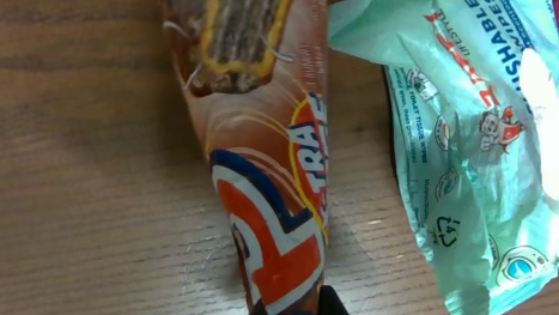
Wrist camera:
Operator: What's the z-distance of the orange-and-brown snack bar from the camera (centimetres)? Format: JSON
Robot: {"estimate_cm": 7.5}
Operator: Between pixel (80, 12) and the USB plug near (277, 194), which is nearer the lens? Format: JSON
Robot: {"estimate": null}
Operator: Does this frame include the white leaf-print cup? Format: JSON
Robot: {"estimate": false}
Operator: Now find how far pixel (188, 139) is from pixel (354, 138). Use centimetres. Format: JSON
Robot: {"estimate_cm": 5.8}
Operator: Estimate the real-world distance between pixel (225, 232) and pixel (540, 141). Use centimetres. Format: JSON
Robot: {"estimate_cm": 10.2}
